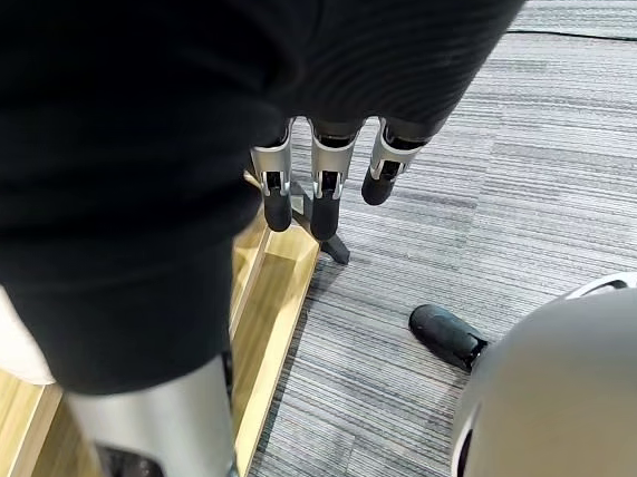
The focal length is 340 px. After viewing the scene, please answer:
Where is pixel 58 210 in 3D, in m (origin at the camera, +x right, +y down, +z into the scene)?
(-0.034, -0.004, 0.042)

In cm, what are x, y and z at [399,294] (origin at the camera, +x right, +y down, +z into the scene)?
(13.6, 9.5, 57.1)

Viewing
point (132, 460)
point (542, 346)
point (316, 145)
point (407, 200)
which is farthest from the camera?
point (407, 200)

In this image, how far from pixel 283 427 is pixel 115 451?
1.895ft

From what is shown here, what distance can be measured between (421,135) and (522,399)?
15.5 centimetres

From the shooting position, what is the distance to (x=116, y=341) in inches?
2.01

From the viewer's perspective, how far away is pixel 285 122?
0.072 m

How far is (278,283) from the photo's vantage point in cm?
52.9

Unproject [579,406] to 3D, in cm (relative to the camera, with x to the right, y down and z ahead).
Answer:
(11.1, 7.2, 14.7)

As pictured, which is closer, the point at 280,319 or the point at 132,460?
the point at 132,460

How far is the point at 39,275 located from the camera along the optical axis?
0.141 ft

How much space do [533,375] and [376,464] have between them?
42.9 centimetres

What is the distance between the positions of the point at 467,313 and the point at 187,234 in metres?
0.560

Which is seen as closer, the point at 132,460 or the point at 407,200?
the point at 132,460

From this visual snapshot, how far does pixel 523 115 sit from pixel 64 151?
0.704m

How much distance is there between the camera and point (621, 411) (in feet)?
0.438

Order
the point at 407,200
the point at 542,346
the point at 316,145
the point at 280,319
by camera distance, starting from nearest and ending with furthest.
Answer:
the point at 316,145
the point at 542,346
the point at 280,319
the point at 407,200

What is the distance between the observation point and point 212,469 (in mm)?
68

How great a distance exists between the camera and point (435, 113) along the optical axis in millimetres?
82

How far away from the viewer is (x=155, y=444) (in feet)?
0.192

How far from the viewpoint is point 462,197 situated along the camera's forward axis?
588 millimetres

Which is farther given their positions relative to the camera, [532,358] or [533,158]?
[533,158]

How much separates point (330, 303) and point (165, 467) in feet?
1.791
